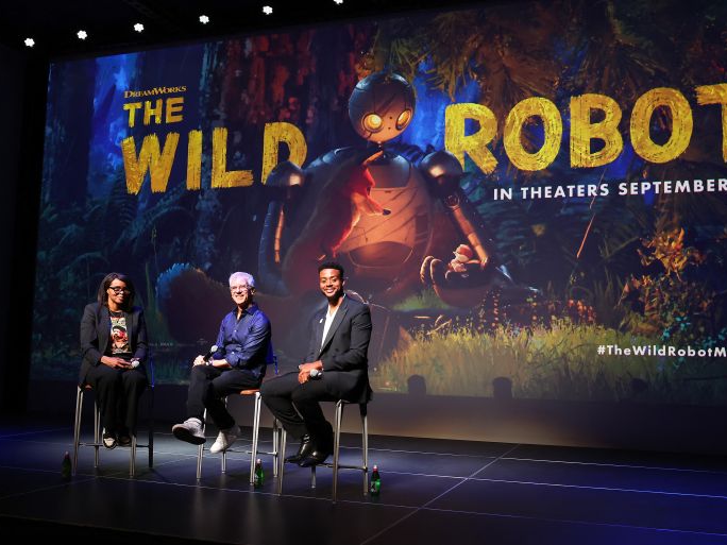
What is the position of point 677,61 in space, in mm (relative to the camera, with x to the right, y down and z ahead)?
(2317, -1560, 5796)

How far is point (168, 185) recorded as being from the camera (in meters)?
7.19

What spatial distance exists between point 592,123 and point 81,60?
493 centimetres

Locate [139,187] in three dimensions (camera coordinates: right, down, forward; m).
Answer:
(-2.07, -0.79, 7.30)

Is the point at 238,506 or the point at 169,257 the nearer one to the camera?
the point at 238,506

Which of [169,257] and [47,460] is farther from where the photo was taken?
[169,257]

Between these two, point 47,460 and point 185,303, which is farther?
point 185,303

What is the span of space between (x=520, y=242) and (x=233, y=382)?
2760 mm

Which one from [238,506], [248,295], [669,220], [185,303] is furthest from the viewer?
[185,303]

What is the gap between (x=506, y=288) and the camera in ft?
20.0

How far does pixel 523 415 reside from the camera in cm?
601

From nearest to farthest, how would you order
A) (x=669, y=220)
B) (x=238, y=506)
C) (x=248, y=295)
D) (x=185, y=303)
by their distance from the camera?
(x=238, y=506)
(x=248, y=295)
(x=669, y=220)
(x=185, y=303)

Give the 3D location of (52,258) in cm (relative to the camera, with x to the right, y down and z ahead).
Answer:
(-299, -13, 759)

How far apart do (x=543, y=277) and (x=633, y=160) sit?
1.09m

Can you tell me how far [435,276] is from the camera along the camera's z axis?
6274 millimetres

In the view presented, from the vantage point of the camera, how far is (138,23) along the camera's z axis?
7269 millimetres

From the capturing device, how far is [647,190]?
5793 mm

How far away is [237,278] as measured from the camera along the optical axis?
452 cm

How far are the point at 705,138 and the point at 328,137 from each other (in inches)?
117

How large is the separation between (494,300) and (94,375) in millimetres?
3056

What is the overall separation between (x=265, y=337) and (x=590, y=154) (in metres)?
3.03

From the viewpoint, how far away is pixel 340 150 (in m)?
6.68

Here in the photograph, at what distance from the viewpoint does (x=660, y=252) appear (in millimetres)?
5699
